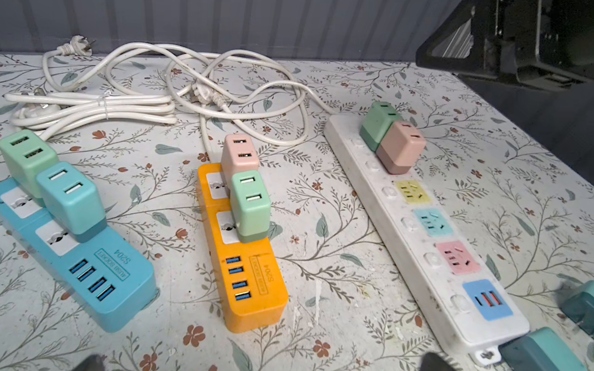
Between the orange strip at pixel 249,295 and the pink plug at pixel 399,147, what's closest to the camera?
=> The orange strip.
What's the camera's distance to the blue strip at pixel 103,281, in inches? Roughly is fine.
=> 9 inches.
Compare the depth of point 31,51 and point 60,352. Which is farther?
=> Point 31,51.
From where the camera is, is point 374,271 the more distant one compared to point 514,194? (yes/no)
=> No.
